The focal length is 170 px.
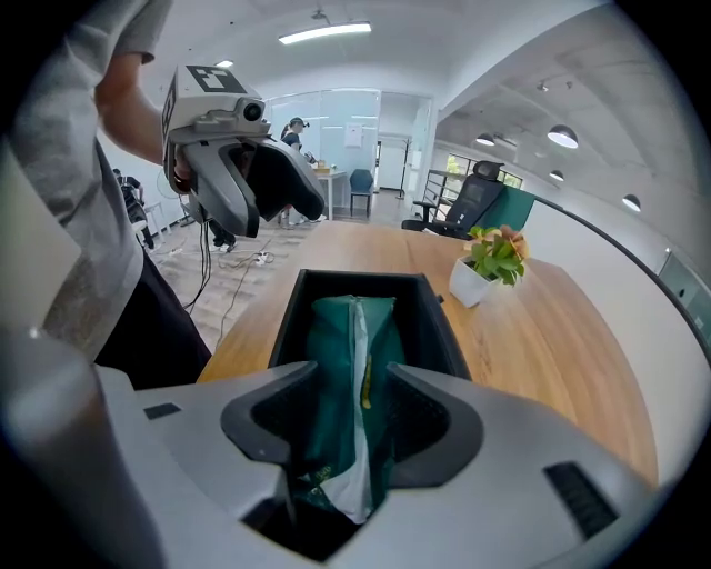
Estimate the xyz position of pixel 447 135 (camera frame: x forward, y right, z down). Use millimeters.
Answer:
(3415, 2514, -4020)

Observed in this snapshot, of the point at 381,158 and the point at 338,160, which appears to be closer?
the point at 338,160

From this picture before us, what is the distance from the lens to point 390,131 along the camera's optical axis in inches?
136.35

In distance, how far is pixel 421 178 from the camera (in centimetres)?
307.6

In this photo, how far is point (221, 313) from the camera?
1117 millimetres

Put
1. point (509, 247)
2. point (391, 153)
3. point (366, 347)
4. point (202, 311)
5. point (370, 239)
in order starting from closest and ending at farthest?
point (366, 347) < point (509, 247) < point (370, 239) < point (202, 311) < point (391, 153)

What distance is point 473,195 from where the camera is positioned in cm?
116.4

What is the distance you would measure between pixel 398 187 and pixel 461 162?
201.9cm

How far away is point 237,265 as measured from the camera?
1647 mm

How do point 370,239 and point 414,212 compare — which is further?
point 414,212

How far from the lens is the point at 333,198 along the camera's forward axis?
323.0 cm

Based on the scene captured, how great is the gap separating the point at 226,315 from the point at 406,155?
525.7cm

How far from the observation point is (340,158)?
293.0 centimetres

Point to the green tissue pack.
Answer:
(340, 357)

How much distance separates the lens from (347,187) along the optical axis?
10.311 ft

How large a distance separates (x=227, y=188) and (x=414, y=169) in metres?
4.28

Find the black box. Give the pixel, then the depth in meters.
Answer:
[292, 316], 0.126 meters

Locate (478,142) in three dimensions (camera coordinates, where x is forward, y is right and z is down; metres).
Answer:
(3.304, 3.471, -3.911)

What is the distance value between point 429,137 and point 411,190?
1258mm
